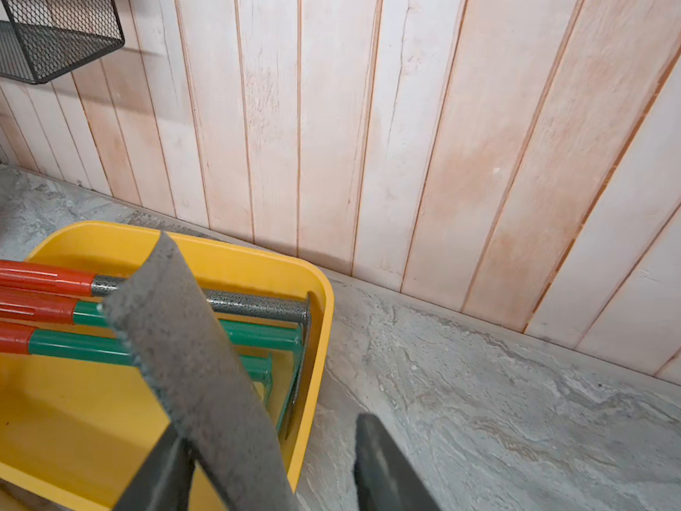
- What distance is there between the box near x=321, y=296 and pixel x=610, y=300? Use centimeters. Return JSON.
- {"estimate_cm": 28}
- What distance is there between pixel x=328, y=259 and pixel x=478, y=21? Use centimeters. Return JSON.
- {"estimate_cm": 31}
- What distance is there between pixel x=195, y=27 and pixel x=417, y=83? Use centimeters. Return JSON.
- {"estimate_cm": 25}
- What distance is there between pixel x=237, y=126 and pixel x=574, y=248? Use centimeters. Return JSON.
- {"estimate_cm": 37}
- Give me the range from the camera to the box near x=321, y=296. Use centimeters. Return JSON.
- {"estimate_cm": 41}
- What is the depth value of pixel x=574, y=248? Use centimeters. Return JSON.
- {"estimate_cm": 41}
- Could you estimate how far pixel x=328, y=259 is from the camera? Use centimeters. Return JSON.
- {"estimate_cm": 54}
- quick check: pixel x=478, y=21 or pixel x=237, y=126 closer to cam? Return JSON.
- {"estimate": "pixel x=478, y=21"}
